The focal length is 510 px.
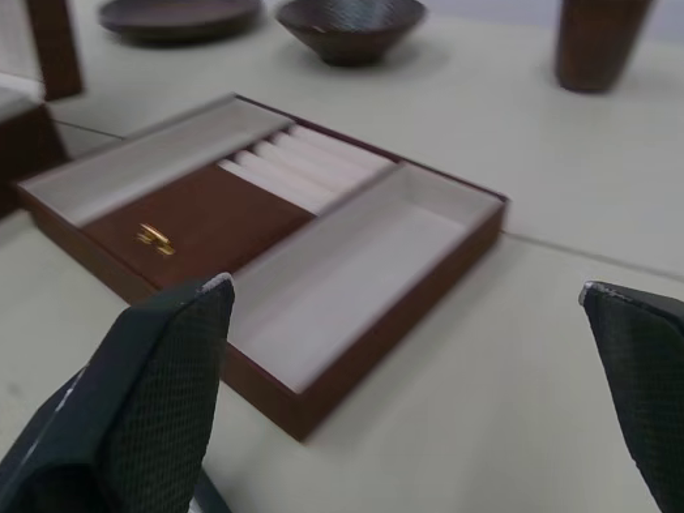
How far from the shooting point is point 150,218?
25.5 centimetres

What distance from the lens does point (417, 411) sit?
192mm

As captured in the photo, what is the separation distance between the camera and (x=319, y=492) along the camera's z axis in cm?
17.1

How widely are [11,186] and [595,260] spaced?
324 mm

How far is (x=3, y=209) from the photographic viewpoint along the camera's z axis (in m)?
0.30

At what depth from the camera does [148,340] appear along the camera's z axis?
0.07m

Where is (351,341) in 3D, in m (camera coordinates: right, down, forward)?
(0.004, 0.032, 0.191)

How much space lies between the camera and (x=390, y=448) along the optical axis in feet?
0.60

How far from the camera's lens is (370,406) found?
195 millimetres

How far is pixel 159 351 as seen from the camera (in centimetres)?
6.9

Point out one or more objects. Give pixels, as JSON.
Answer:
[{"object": "dark plate", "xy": [178, 9]}]

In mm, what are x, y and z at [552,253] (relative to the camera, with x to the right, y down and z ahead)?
(110, -1, 258)

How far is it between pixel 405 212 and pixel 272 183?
7.7 cm

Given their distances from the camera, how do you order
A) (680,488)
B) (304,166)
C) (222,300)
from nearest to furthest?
(680,488)
(222,300)
(304,166)

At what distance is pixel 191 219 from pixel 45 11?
0.492ft

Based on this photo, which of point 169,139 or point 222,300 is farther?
point 169,139

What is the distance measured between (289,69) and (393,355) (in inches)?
13.47

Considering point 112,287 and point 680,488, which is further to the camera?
point 112,287
